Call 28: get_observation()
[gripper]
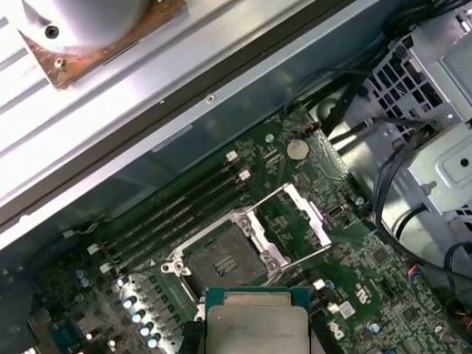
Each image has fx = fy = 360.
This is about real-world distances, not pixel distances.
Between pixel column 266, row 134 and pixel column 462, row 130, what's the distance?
~15.6 centimetres
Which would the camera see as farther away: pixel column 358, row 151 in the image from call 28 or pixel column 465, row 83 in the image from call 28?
Pixel column 358, row 151 in the image from call 28
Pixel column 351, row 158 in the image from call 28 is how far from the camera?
~35.0 centimetres
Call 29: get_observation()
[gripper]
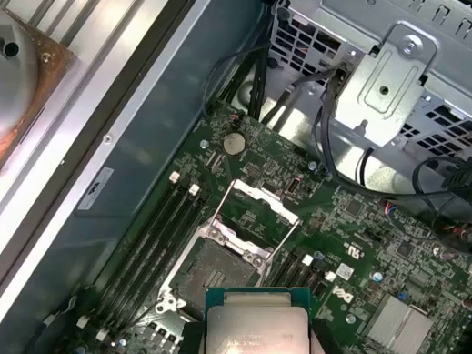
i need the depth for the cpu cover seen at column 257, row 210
~32.6 centimetres
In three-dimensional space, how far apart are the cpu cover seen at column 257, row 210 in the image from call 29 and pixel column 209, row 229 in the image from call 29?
~4.6 centimetres
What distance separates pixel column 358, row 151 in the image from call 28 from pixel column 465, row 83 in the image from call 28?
~11.1 centimetres
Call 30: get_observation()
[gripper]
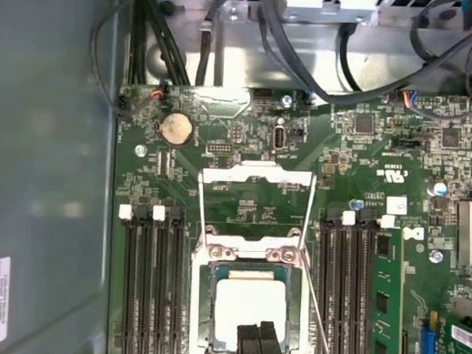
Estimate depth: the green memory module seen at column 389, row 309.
~20.6 centimetres
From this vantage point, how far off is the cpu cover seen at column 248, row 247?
~22.6 centimetres
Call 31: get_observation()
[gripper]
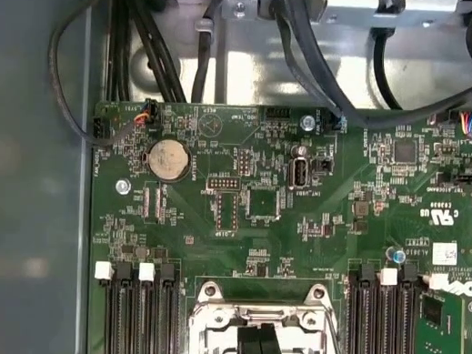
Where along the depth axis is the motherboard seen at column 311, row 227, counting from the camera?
~18.6 centimetres
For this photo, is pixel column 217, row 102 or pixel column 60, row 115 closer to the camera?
Pixel column 60, row 115
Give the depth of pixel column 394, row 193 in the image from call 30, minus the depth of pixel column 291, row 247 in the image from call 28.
-9.2 centimetres
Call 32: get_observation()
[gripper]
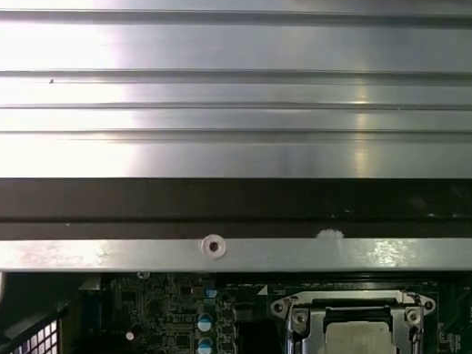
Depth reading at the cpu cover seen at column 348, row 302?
~21.4 centimetres
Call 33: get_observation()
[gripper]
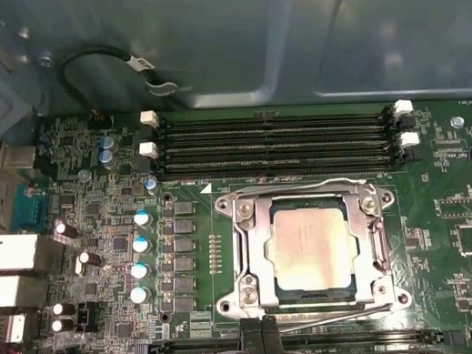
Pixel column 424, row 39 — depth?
~17.9 centimetres
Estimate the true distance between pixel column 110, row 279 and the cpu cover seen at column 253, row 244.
~8.0 centimetres
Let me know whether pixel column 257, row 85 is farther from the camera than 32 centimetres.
No
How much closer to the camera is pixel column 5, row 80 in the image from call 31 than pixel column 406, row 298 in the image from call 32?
9.7 centimetres
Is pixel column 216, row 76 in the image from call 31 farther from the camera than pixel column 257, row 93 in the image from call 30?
No
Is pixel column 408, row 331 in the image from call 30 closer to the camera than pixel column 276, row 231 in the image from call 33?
No
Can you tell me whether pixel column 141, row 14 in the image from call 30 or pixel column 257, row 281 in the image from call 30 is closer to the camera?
Pixel column 257, row 281 in the image from call 30
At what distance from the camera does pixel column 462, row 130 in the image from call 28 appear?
~25.4 centimetres
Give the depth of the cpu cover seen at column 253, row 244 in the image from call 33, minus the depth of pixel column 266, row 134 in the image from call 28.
-14.6 centimetres
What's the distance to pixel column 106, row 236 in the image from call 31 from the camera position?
~18.4 centimetres
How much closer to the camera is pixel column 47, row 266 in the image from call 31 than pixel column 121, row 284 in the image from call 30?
8.1 centimetres
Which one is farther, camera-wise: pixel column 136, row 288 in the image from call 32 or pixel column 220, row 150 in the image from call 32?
Pixel column 220, row 150 in the image from call 32
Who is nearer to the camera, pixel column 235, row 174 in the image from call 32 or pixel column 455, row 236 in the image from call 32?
Pixel column 455, row 236 in the image from call 32
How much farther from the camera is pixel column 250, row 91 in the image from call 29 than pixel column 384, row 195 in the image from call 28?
6.5 centimetres
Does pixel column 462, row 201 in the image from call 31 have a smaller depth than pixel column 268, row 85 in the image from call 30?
Yes
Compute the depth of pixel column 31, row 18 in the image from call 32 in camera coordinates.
~24.2 centimetres
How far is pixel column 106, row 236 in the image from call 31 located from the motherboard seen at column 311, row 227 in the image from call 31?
~10.6 centimetres
